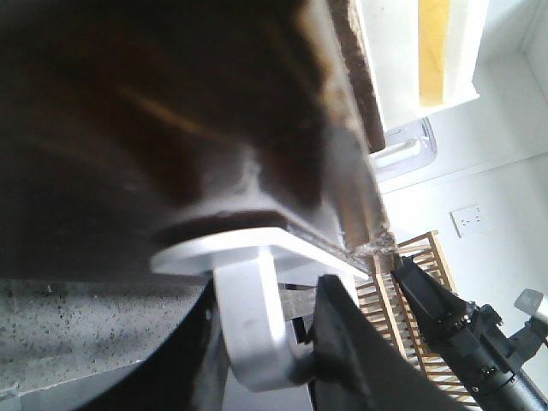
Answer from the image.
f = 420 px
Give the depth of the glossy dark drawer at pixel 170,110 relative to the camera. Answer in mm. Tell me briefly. Roughly 49 millimeters.
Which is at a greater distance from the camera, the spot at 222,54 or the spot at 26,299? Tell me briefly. My answer is the spot at 26,299.
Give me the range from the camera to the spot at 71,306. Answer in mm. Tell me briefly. Roughly 256 millimeters.
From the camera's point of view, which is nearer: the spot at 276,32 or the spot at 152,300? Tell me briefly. I'd say the spot at 276,32.
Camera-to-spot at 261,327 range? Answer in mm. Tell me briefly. The camera is 87 millimeters from the spot at 261,327.
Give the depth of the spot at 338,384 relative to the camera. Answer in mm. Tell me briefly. That's 84 millimeters.
